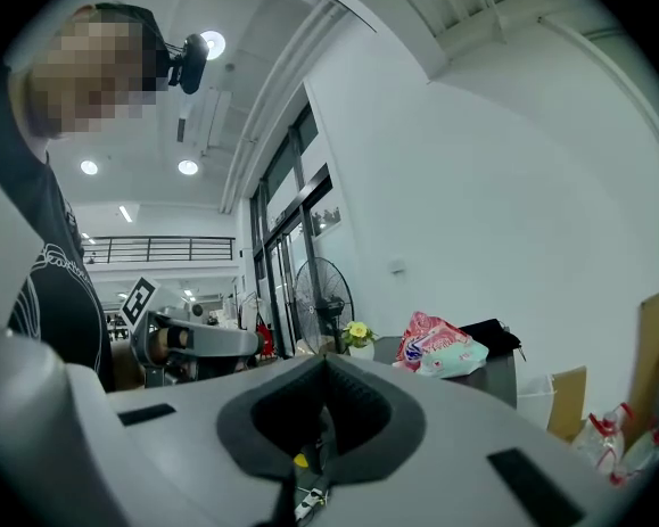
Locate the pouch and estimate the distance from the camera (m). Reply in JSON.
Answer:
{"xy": [429, 337], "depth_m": 0.371}

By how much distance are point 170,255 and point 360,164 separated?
5.10 metres

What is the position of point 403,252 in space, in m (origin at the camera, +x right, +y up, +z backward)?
(0.485, 0.077, -1.079)

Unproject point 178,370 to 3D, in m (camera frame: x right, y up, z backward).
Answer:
(-0.186, -0.130, -0.145)

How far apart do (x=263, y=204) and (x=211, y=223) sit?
6.782ft

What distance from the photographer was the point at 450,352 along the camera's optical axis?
30.7 centimetres

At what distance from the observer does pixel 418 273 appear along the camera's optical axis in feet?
3.28

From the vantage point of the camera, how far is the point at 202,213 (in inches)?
175.68

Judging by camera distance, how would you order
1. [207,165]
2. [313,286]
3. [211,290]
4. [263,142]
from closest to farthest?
1. [313,286]
2. [263,142]
3. [207,165]
4. [211,290]

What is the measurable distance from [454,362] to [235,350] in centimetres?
41.5

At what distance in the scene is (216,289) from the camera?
4985 mm

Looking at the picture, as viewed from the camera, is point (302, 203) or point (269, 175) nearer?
point (302, 203)

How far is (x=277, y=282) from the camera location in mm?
3352

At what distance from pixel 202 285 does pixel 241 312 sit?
2.58 m

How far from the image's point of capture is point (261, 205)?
13.228 feet

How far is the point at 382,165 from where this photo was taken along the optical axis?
3.847ft

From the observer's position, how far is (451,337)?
1.134 ft

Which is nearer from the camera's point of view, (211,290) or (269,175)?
(269,175)
